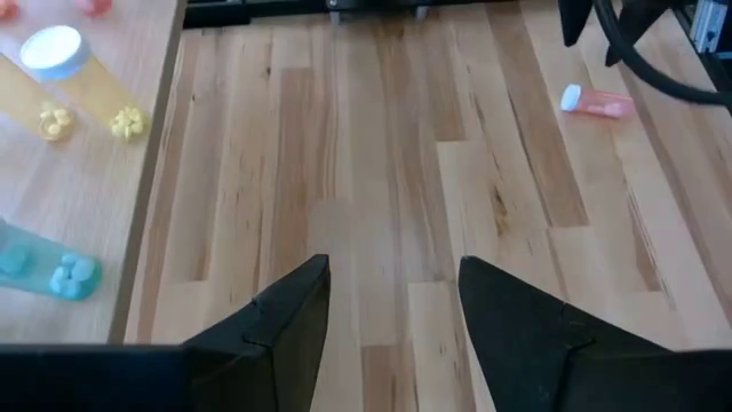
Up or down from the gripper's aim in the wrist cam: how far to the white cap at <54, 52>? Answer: The vertical component of the white cap at <54, 52>'s offset from the gripper axis, in the wrist image, is 2.6 inches up.
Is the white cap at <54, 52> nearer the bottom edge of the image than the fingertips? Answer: No.
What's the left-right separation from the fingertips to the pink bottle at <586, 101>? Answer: Relative to the jaws, the side-to-side position of the pink bottle at <586, 101> is 8.4 inches right.
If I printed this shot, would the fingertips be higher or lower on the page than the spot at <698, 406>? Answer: The fingertips are higher in the shot.
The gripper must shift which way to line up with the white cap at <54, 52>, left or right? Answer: The side of the gripper that the white cap at <54, 52> is on is the left.
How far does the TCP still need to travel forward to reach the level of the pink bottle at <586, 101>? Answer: The approach-axis offset between the TCP and the pink bottle at <586, 101> is 11.7 inches.
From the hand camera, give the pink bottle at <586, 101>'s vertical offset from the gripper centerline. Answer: In the gripper's frame, the pink bottle at <586, 101> sits relative to its pointing line, up or down, at 1.2 inches up.
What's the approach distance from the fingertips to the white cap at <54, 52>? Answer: The approach-axis offset between the TCP and the white cap at <54, 52> is 3.2 inches.
